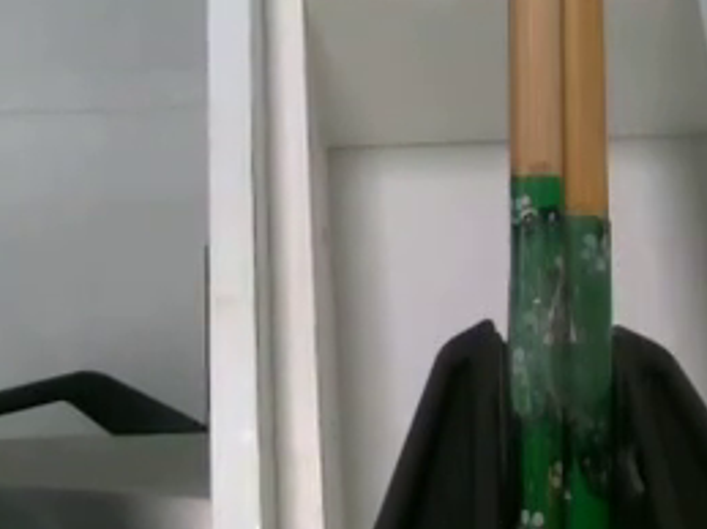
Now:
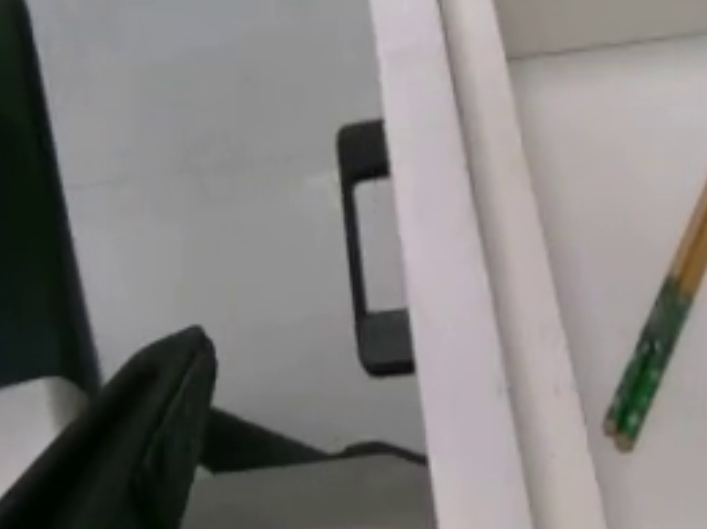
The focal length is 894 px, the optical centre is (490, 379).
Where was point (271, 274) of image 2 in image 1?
[167, 222]
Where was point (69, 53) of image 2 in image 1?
out of view
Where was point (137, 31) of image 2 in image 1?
out of view
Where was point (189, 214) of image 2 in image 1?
[92, 154]
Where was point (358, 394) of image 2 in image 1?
hidden
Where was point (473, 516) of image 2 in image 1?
out of view
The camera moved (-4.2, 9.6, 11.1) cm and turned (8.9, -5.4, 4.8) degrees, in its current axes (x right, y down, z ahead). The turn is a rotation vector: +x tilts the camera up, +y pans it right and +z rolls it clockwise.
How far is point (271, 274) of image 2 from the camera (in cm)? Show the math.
In image 1: (167, 222)
Lens distortion: small
Without the rotation = (167, 222) rotated by (-8.9, 5.4, -4.8) degrees = (257, 388)
Shift in y = 388 − 274 = 114 px
Pixels from centre = 388 − 379 = 9 px
Depth = (focal length × move down − pixels from centre × move ahead) / shift = (894 × 9.6 − 9 × 11.1) / 114 = (8582.4 − 99.9) / 114 = 8482.5 / 114 = 74.4 cm
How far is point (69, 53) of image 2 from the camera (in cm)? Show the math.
In image 1: out of view, so can't triangulate
Estimated depth ≈ 88.6 cm
